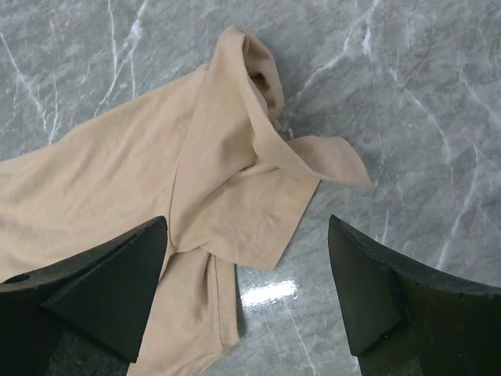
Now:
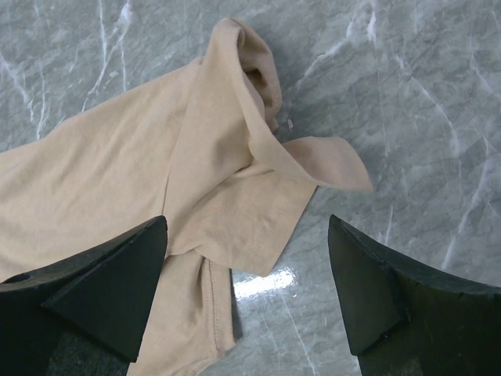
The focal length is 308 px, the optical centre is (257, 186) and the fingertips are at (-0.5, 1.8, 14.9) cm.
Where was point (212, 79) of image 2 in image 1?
[218, 83]
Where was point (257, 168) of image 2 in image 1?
[261, 167]
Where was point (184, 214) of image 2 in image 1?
[191, 211]
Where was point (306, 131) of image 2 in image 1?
[307, 134]
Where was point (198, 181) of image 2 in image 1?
[205, 179]
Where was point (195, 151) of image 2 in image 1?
[202, 150]
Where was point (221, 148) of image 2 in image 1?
[227, 147]
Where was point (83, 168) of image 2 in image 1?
[94, 170]
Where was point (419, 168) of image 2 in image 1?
[414, 174]
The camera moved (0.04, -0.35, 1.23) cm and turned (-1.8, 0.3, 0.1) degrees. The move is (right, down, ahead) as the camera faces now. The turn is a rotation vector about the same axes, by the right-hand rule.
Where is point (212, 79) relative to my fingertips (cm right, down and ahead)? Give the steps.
Same point in image 1: (218, 83)
Lens distortion: small
Without the rotation = (218, 83) rotated by (1.8, -0.3, -0.1) degrees = (216, 72)
Parallax in y = 72 − 79 = -7 px, too small to triangulate
Depth by eye ≈ 22.4 cm
Right of the camera = (x − centre x) × depth ÷ focal length = (212 − 257) × 22.4 ÷ 308 = -3.3 cm
Down from the camera = (y − centre y) × depth ÷ focal length = (79 − 186) × 22.4 ÷ 308 = -7.8 cm
From the fingertips = (right, down, depth) − fingertips = (-3.3, -7.8, 22.4) − (-0.5, 1.8, 14.9) = (-2.8, -9.6, 7.5) cm
Would closing now pinch that exact spot? no
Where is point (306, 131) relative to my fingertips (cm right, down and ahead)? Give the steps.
Same point in image 1: (307, 134)
Lens distortion: small
Without the rotation = (307, 134) rotated by (1.8, -0.3, -0.1) degrees = (306, 124)
Parallax in y = 124 − 131 = -7 px, too small to triangulate
Depth by eye ≈ 24.2 cm
Right of the camera = (x − centre x) × depth ÷ focal length = (306 − 257) × 24.2 ÷ 308 = 3.8 cm
Down from the camera = (y − centre y) × depth ÷ focal length = (131 − 186) × 24.2 ÷ 308 = -4.3 cm
From the fingertips = (right, down, depth) − fingertips = (3.8, -4.3, 24.2) − (-0.5, 1.8, 14.9) = (4.3, -6.1, 9.3) cm
Would closing now pinch that exact spot? no
